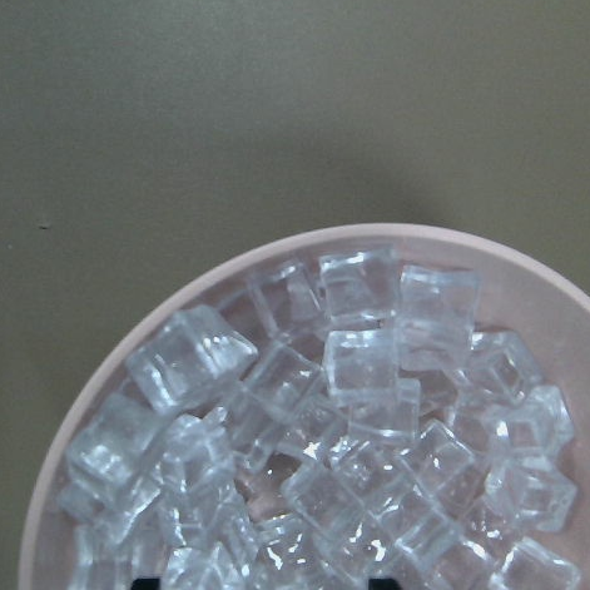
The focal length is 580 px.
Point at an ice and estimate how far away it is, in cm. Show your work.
Pixel: (181, 370)
Edge pixels: (147, 400), (228, 324)
Size in pixels = √((228 - 147)² + (400 - 324)²) = 111 px
Real size ≈ 3.4 cm
Distance from the camera = focal length · real size / size in pixels = 580 · 3.4 / 111 = 17.8 cm
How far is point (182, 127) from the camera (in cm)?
25.0
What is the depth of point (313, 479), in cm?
21.5
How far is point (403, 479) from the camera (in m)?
0.215
